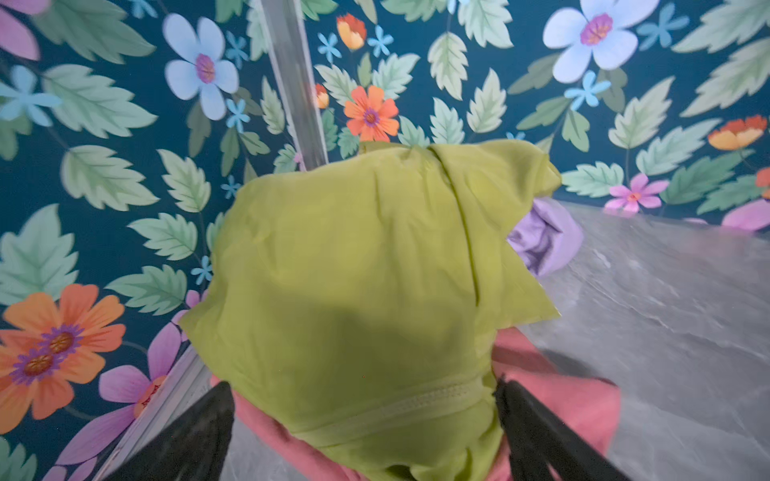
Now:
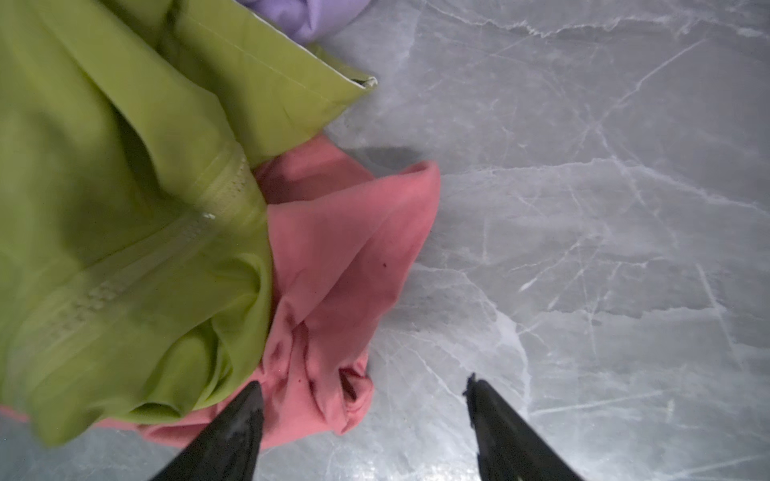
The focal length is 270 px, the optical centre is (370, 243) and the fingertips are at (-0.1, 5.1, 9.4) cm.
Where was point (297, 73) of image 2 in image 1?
[532, 295]
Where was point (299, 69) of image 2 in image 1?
[534, 293]
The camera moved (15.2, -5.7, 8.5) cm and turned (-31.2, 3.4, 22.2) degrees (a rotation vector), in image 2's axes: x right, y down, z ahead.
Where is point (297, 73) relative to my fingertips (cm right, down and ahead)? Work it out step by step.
In image 1: (532, 295)
Lens distortion: small
With the camera's turn undone = (532, 295) rotated by (31.2, -3.4, -22.2) degrees = (506, 78)
Disparity in x = 506 − 297 = 209 px
Pixels from centre = 506 − 370 = 136 px
Depth = (focal length × move right − pixels from centre × move ahead) ÷ disparity = (270 × 15.2 − 136 × 8.5) ÷ 209 = (4104 − 1156) ÷ 209 = 2948 ÷ 209 = 14.1 cm
Right of the camera ≈ -3.8 cm
Down from the camera ≈ -8.3 cm
From the fingertips = (right, down, depth) − fingertips = (-3.8, -8.3, 14.1) − (-0.1, 5.1, 9.4) = (-3.7, -13.4, 4.7) cm
Between the fingers? no
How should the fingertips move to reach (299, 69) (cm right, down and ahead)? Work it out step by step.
In image 1: (534, 293)
Lens distortion: small
With the camera's turn undone = (534, 293) rotated by (31.2, -3.4, -22.2) degrees = (507, 75)
Disparity in x = 507 − 299 = 208 px
Pixels from centre = 507 − 370 = 137 px
Depth = (focal length × move right − pixels from centre × move ahead) ÷ disparity = (270 × 15.2 − 137 × 8.5) ÷ 208 = (4104 − 1164.5) ÷ 208 = 2939.5 ÷ 208 = 14.1 cm
Right of the camera ≈ -3.7 cm
Down from the camera ≈ -8.5 cm
From the fingertips = (right, down, depth) − fingertips = (-3.7, -8.5, 14.1) − (-0.1, 5.1, 9.4) = (-3.6, -13.6, 4.7) cm
Between the fingers? no
